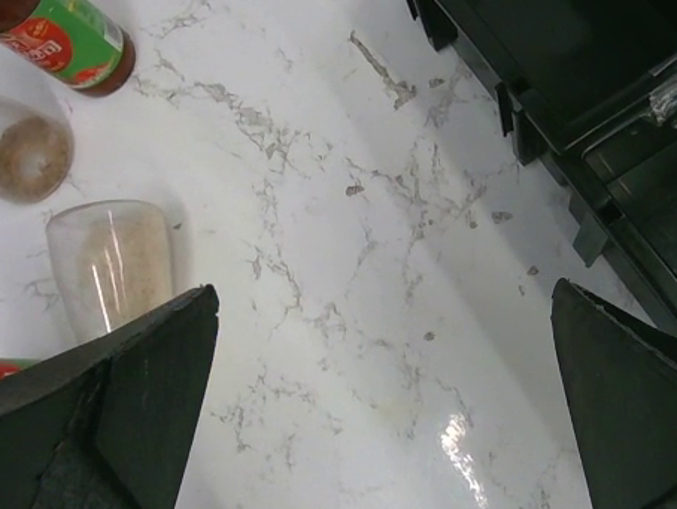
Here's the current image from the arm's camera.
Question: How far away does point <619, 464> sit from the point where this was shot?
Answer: 103 millimeters.

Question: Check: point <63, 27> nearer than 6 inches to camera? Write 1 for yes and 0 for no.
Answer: 0

